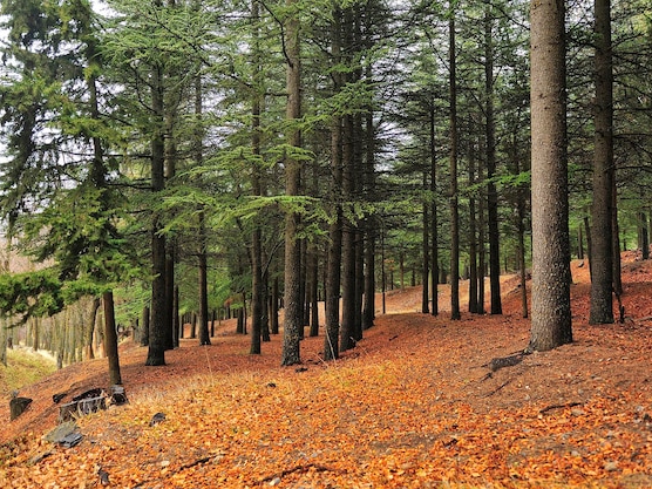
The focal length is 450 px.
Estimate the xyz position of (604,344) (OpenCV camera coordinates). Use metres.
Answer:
(4.51, 1.61, 7.35)

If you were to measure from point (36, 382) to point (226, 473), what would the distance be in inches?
660

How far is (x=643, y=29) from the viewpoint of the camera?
17.8 m

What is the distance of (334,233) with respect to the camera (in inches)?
500

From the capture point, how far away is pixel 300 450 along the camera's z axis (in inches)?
218

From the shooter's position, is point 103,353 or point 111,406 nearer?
point 111,406

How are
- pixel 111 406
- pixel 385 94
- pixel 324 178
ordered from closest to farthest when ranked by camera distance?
1. pixel 111 406
2. pixel 385 94
3. pixel 324 178

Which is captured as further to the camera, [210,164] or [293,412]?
[210,164]

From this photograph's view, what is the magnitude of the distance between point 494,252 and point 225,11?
1180 centimetres

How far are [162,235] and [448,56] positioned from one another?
460 inches

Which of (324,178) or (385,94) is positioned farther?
(324,178)

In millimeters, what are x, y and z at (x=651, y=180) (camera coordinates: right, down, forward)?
(12992, -2576, 18128)

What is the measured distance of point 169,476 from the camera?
543 cm

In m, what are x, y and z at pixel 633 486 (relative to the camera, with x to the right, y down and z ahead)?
(2.32, 1.82, 3.42)

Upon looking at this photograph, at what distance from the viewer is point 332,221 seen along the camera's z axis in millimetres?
9985

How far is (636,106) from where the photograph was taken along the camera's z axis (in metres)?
14.5

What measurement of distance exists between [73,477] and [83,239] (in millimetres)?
6005

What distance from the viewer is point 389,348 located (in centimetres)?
1321

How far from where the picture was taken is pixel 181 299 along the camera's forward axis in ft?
84.3

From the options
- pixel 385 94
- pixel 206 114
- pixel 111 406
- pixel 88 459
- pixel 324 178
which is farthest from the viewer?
pixel 324 178

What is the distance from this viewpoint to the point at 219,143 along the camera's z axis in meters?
14.5

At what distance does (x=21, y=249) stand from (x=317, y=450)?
990 cm

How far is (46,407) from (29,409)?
120 cm
